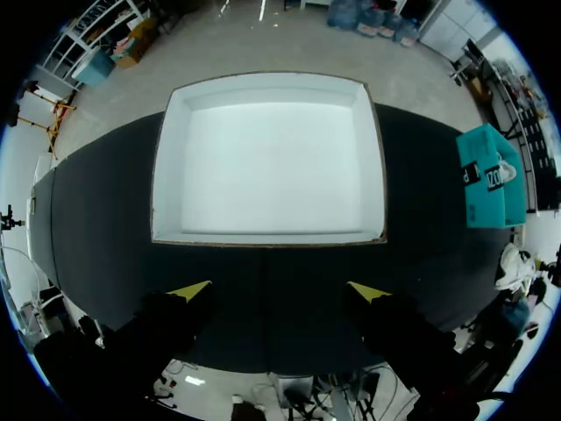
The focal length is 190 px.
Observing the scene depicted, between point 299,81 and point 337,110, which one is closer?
point 299,81

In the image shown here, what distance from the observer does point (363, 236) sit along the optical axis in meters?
0.277

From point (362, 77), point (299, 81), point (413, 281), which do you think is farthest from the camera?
point (362, 77)

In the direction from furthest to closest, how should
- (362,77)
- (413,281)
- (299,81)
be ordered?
(362,77) → (413,281) → (299,81)

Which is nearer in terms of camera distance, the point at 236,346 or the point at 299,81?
the point at 299,81

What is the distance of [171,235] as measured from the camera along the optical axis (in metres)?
0.295

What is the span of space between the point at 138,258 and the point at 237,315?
0.286 m

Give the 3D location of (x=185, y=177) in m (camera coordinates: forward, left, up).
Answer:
(0.353, 0.204, 0.080)

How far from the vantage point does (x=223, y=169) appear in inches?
13.84

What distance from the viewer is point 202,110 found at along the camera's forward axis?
0.352m

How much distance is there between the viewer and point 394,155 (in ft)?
1.151

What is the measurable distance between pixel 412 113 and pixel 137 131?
29.77 inches

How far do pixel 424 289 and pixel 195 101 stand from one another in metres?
0.714

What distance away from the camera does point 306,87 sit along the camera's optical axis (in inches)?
11.57

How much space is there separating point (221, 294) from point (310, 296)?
0.187m

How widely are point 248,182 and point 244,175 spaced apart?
1.7cm

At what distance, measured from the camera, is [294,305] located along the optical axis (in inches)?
13.79

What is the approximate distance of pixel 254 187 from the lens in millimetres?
351

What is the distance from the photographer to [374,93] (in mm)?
393

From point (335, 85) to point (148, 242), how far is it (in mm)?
522

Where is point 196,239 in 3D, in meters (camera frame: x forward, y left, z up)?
(0.272, 0.134, -0.040)

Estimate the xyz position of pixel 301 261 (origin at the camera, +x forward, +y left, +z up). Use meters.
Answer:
(0.351, -0.039, -0.091)
